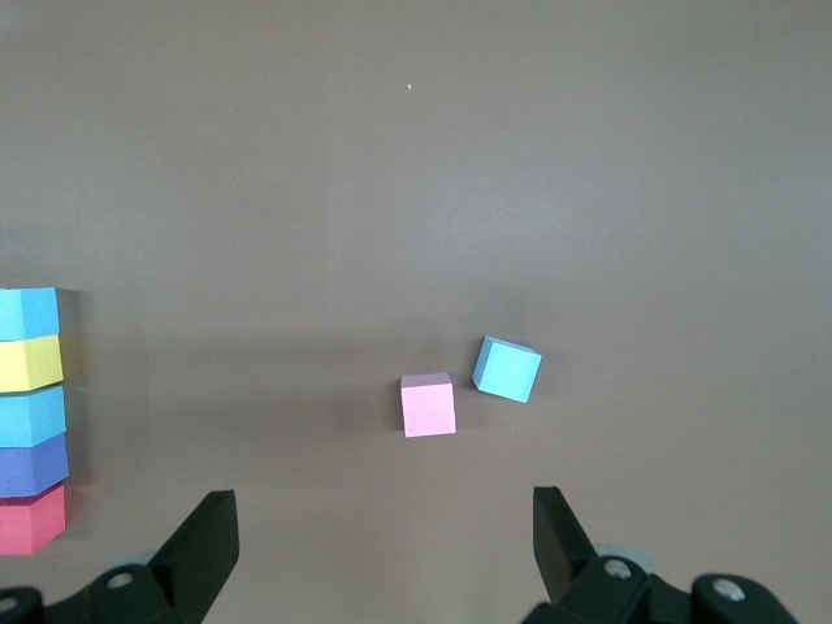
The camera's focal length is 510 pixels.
Prompt: How far are the fingers' ends from the pink block seen at (427,404), in centimetres? Format: JSON
Response: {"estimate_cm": 43.0}

Prompt: How far are the fingers' ends from the blue block seen at (507,368), in centimetres? Format: JSON
Response: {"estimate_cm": 44.3}

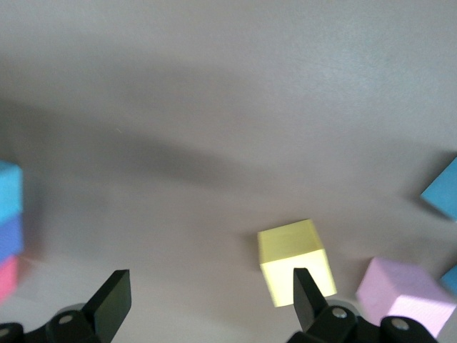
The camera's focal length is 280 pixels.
Prompt: How far are the fingers' ends from the yellow block seen at (294,261), in centimetres? Format: JSON
Response: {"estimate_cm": 13.3}

Prompt: How far are the fingers' ends from the pink block seen at (403,293), in centimetres? Format: JSON
Response: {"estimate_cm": 23.8}

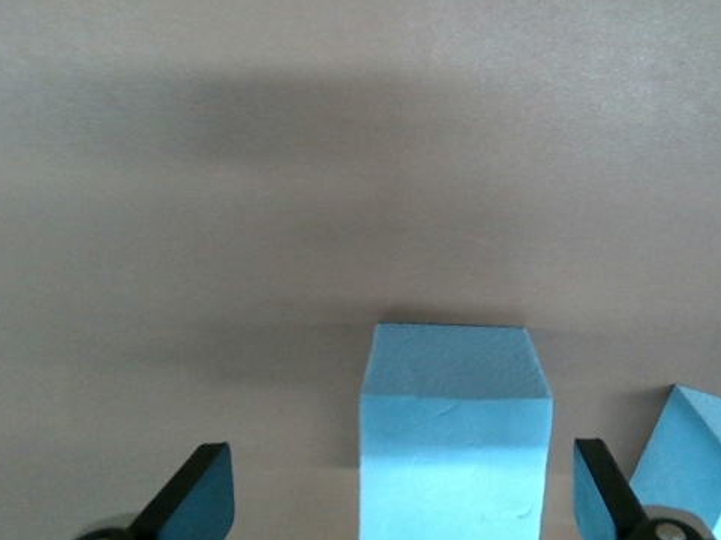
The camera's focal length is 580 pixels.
Prompt: How far are the fingers' ends from the blue block seen at (453,462), in centimetres? Format: JSON
Response: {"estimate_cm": 2.4}

